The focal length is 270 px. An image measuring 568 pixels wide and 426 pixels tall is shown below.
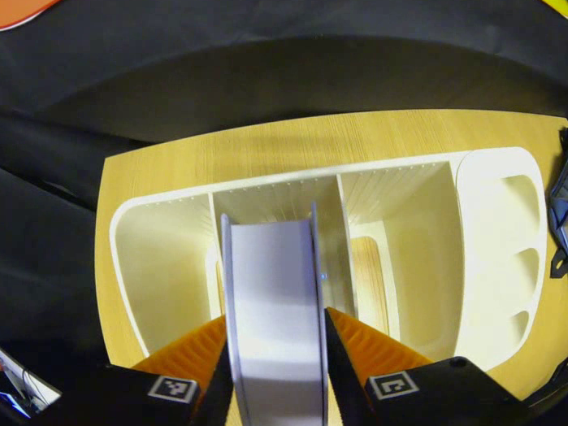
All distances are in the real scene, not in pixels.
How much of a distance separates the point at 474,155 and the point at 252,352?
0.619 ft

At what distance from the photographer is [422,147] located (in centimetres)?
33.8

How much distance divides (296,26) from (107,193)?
42.8cm

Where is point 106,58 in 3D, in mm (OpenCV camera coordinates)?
(-205, -199, 188)

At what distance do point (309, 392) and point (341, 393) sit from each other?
18 mm

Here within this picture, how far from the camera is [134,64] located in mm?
213

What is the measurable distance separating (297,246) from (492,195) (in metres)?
0.155

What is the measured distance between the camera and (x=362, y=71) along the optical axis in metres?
0.263

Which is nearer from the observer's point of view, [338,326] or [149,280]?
[338,326]

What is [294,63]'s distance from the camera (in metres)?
0.251

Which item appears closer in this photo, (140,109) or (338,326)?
(338,326)

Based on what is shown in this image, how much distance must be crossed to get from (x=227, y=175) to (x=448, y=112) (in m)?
0.385

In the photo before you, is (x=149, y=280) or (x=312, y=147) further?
(x=312, y=147)

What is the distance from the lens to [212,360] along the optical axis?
8.8 centimetres

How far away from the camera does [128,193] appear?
0.384 m

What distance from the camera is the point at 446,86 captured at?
0.901 feet

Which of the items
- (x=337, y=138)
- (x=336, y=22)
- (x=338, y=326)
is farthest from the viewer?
(x=337, y=138)

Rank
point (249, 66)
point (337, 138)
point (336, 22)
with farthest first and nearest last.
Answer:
point (337, 138), point (249, 66), point (336, 22)

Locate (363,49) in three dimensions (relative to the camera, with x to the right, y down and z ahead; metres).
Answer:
(0.090, -0.207, 0.224)

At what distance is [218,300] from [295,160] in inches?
9.54

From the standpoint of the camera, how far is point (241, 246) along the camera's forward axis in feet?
0.402

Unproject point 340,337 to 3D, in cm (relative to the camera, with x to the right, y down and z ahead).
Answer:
(2.6, 6.7, 10.6)

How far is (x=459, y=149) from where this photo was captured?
0.326 m
